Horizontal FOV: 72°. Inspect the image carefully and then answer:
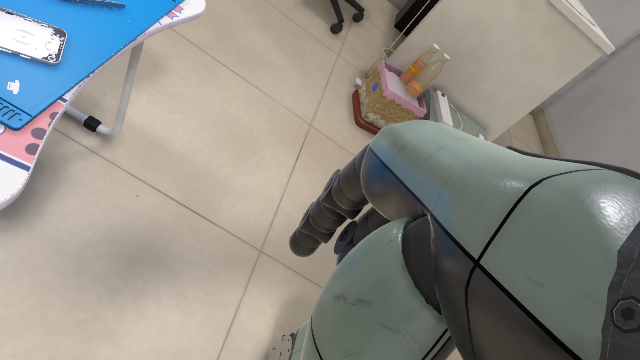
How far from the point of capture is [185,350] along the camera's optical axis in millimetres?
884

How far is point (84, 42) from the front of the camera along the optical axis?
1.950 feet

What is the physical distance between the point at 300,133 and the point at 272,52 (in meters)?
0.410

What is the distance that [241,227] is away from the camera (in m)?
1.143

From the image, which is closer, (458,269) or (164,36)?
(458,269)

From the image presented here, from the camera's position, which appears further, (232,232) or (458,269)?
(232,232)

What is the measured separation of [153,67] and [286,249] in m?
0.661

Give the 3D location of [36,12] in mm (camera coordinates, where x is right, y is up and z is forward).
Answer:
(-368, 218, 578)

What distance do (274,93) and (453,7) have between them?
2.482ft

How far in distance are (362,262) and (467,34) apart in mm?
1830

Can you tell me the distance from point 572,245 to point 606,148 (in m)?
2.923

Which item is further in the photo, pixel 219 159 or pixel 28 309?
pixel 219 159

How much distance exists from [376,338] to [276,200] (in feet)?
3.911

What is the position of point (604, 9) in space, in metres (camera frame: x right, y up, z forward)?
(1.764, 1.057, 2.757)

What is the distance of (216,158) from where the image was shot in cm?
123.4

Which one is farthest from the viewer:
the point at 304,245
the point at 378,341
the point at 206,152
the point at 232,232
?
the point at 206,152

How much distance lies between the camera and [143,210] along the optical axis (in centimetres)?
101.2

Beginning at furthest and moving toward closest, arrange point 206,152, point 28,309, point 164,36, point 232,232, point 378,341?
point 164,36 → point 206,152 → point 232,232 → point 28,309 → point 378,341

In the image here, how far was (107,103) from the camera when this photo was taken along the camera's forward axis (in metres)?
1.130

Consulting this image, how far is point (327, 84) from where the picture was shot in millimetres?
1827

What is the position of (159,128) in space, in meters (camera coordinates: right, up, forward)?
(-0.426, 0.137, 1.180)

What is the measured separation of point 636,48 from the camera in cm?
275.6

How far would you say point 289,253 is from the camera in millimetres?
1184
